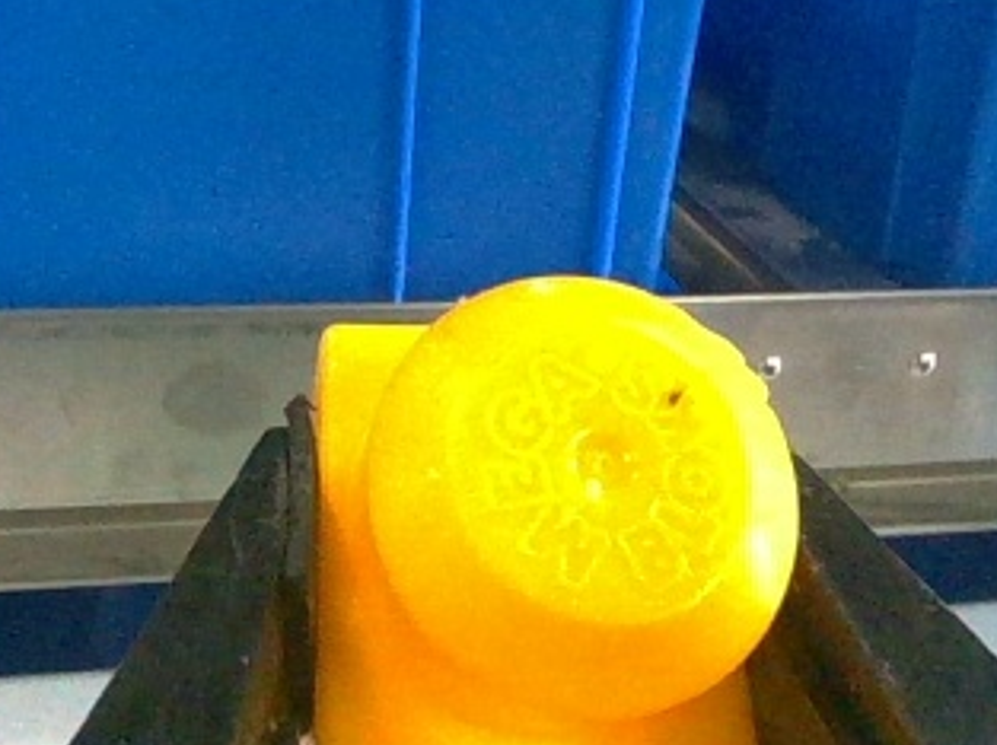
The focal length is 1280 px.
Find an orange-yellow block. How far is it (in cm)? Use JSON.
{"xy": [559, 479], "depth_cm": 7.3}
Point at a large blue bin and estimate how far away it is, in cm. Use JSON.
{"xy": [160, 33], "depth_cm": 35.7}
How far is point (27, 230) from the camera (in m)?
0.372
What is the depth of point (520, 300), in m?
0.083
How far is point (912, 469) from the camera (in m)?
0.469
